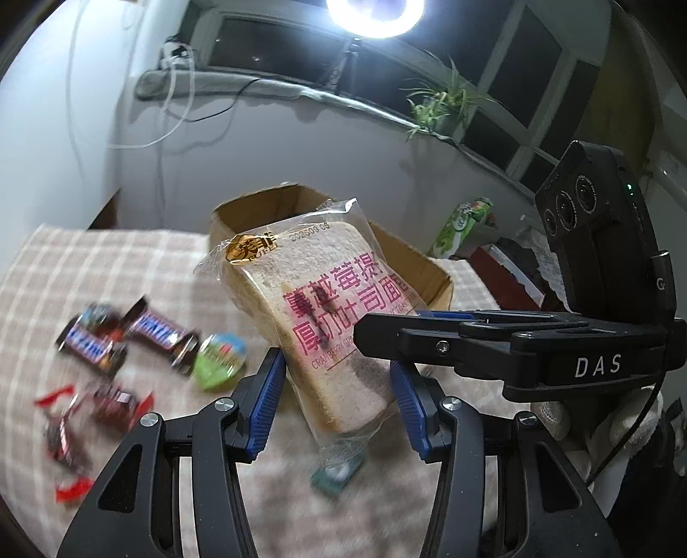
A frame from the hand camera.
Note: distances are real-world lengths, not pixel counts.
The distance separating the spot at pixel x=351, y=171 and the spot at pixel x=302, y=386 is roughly 69.5 cm.
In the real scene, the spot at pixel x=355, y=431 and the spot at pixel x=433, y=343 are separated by 5.8 cm, point to point.
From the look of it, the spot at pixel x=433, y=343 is 9.1 cm from the camera.
